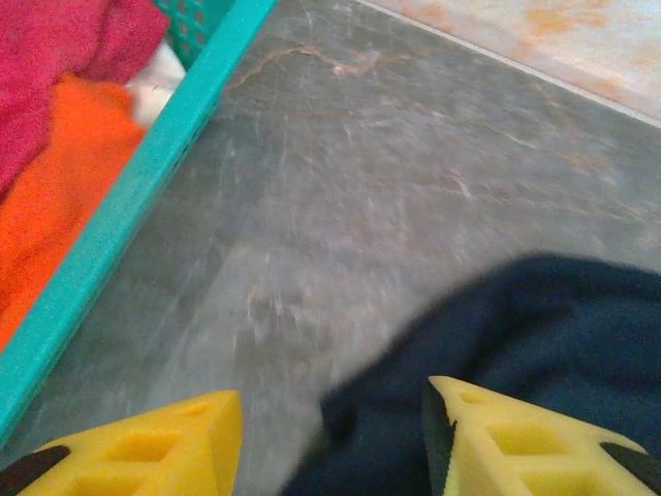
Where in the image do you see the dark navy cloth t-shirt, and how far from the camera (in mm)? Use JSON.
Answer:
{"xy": [537, 331], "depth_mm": 234}

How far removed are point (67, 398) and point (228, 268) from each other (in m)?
0.114

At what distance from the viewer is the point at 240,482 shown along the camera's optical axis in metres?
0.229

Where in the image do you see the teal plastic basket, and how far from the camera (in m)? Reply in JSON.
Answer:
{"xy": [134, 196], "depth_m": 0.139}

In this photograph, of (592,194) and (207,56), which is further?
(592,194)

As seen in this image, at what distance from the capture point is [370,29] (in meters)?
0.280

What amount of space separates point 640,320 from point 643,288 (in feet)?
0.080

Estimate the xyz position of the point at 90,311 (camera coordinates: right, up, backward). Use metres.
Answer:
(-0.135, -0.036, -0.232)

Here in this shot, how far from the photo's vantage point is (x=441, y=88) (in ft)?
0.918

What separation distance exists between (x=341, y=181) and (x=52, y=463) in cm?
22.1

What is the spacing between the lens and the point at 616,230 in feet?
0.916

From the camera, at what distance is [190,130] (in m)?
0.146

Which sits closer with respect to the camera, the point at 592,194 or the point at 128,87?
the point at 128,87

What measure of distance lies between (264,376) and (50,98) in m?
0.174

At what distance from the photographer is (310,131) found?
0.264 metres

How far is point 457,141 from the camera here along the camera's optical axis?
0.902 ft

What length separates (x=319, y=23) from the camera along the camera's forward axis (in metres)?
0.276

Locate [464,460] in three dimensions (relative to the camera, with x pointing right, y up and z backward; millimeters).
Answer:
(23, -36, -68)

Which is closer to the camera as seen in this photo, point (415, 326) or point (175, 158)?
point (175, 158)
